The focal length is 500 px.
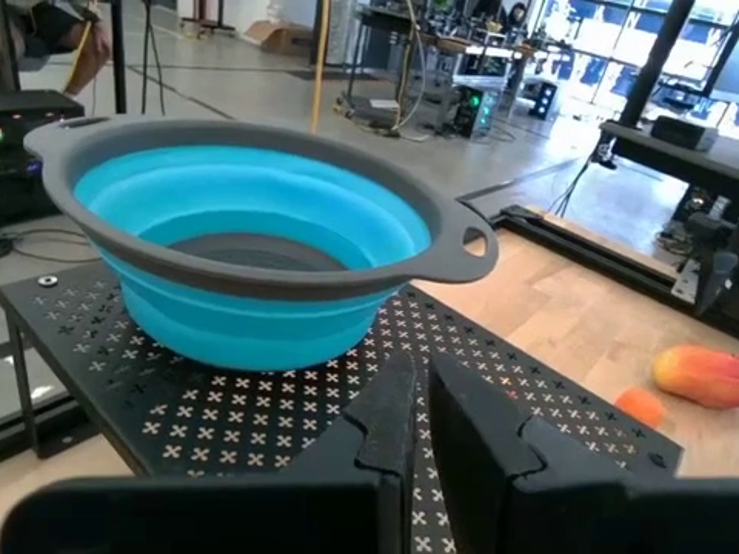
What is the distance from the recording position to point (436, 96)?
5.156 m

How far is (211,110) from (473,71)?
279.2 cm

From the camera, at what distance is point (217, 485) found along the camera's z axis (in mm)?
36

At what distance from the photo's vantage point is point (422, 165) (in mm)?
4050

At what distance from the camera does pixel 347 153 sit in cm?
33.9

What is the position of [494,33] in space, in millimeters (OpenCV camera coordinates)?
(1297, -2524, 5142)

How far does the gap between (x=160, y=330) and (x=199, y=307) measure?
4.3 centimetres

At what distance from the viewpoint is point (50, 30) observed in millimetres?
2297

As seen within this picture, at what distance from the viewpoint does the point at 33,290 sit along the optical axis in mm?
271

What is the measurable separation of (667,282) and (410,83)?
474.3 cm

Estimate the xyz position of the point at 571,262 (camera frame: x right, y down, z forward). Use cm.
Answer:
(32.9, -2.4, 80.8)

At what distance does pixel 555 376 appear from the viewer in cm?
30.2

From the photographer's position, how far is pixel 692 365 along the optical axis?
1.733 feet

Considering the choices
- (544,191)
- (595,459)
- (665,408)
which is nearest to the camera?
(595,459)

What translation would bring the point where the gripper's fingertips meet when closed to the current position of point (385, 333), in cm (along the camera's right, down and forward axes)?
(-0.1, 1.4, 19.3)

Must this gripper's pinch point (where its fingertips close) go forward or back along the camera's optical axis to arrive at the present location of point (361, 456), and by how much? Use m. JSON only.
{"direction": "back", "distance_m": 0.047}

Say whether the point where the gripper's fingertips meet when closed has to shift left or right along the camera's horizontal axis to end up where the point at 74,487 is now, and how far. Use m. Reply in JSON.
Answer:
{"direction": "left", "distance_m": 0.032}

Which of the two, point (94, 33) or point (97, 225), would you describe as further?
point (94, 33)

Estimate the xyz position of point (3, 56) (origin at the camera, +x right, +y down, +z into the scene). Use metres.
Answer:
(-1.615, -0.975, 2.192)

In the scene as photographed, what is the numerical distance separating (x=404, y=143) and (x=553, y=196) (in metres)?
1.366

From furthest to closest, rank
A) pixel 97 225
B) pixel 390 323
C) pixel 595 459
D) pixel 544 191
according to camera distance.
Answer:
pixel 544 191 > pixel 390 323 > pixel 97 225 > pixel 595 459

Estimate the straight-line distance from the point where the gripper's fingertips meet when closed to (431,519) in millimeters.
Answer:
119

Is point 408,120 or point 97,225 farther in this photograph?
point 408,120

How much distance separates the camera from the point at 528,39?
17.467ft

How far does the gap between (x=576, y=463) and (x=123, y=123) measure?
302 millimetres

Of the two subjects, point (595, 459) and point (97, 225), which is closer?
point (595, 459)
